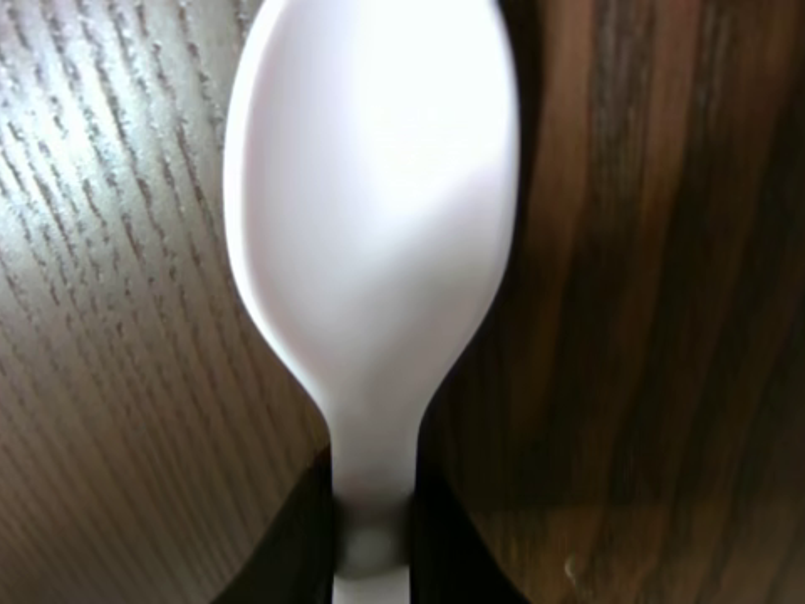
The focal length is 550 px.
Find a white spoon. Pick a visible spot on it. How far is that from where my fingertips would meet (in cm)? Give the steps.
Where the fingertips would meet: at (358, 496), depth ≈ 9.5 cm
White spoon: at (369, 185), depth ≈ 6.6 cm
Ahead = object depth − fingertip depth = 6.6 − 9.5 = -2.9 cm
Right of the fingertips ≈ 0.2 cm
Down from the fingertips ≈ -4.8 cm
Total distance = √(ahead² + right² + down²) = √((-2.9)² + 0.2² + (-4.8)²) = 5.6 cm
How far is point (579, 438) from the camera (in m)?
0.088
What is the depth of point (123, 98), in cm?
6.4
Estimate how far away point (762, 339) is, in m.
0.076
